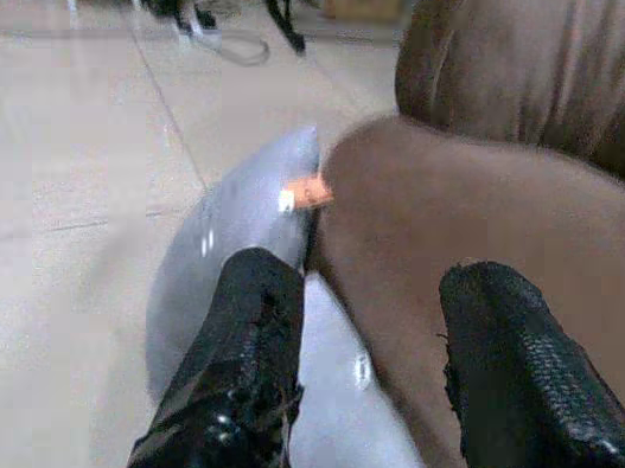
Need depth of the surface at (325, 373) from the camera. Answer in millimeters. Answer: 391
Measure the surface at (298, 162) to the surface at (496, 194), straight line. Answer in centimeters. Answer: 23.7
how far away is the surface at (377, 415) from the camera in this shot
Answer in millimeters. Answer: 371
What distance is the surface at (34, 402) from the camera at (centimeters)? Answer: 70.1
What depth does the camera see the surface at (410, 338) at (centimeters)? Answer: 41.0
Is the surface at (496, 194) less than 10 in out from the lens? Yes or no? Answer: No.
